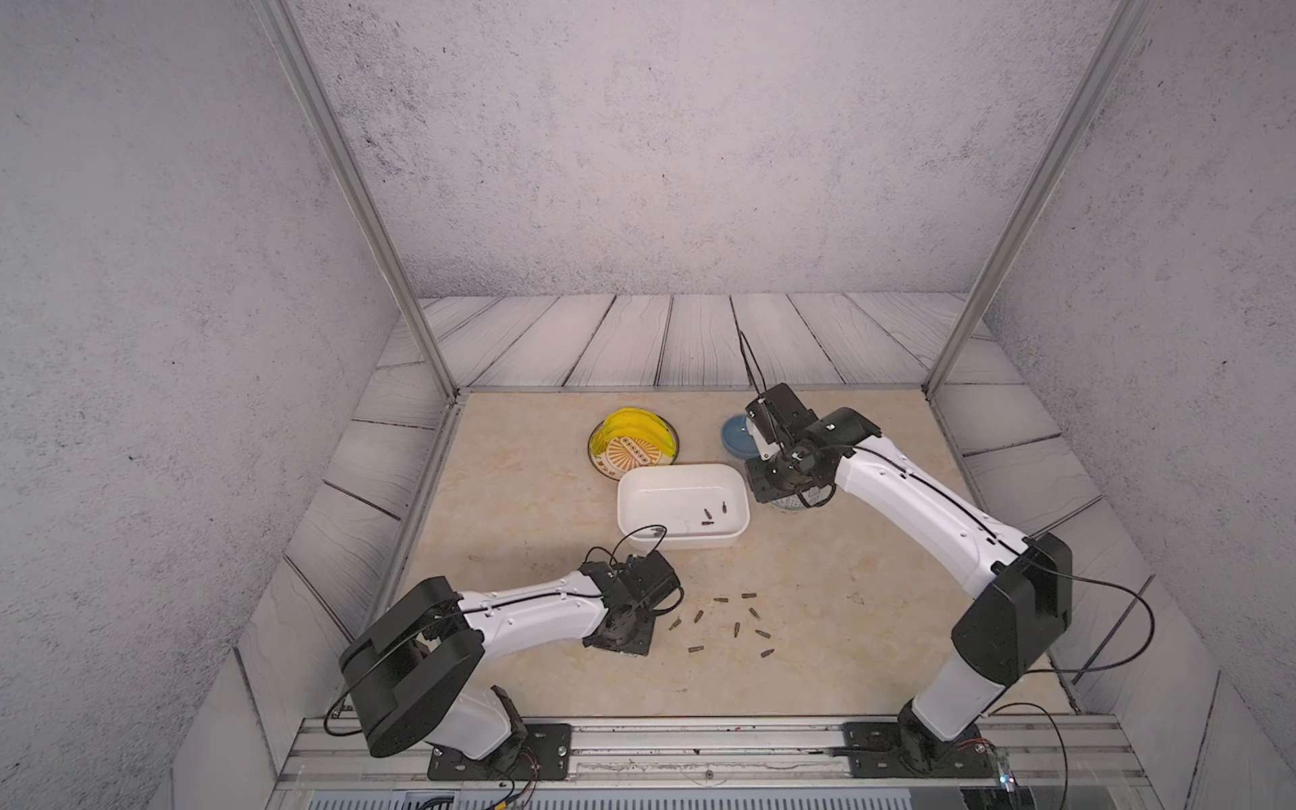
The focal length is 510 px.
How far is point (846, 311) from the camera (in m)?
1.113
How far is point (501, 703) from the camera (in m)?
0.657
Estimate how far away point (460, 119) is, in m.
0.825
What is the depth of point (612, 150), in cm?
86.5
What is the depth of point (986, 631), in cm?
45.8
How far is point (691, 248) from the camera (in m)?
1.002
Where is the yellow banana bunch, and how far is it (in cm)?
(627, 422), 109.3 cm
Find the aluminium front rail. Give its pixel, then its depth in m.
(1066, 757), 0.715 m
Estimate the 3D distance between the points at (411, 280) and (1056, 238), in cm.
120.3
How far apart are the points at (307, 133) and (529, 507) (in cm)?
71.9
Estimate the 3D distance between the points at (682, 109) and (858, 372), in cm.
71.8
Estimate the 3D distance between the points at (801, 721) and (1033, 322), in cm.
80.9
